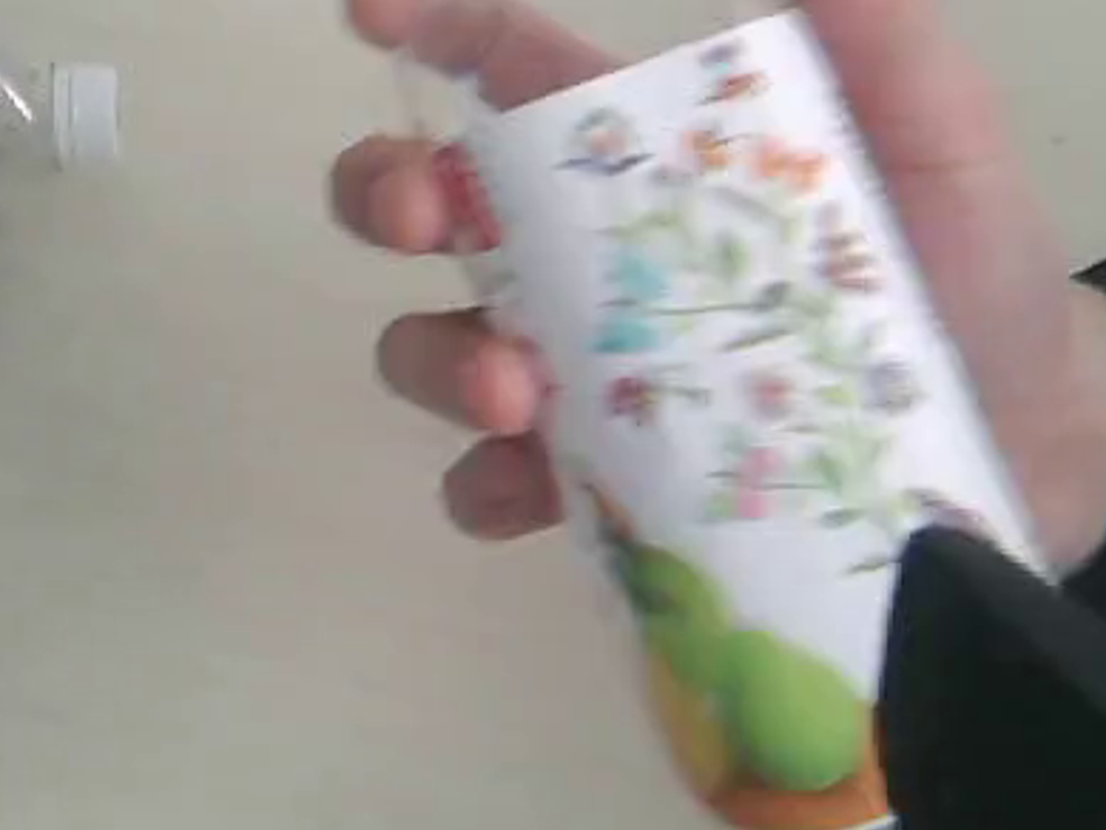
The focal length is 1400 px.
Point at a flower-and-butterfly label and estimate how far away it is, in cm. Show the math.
Position in the image: (763, 416)
Opposite edges: (576, 513), (953, 359)
Apparent size = √((953 - 576)² + (513 - 359)²) = 407 px
Physical size ≈ 5.3 cm
Distance from the camera = focal length × physical size / apparent size = 1400 × 5.3 / 407 = 18.2 cm
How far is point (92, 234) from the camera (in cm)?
43.7
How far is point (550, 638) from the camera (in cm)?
39.3
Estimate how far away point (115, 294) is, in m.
0.429
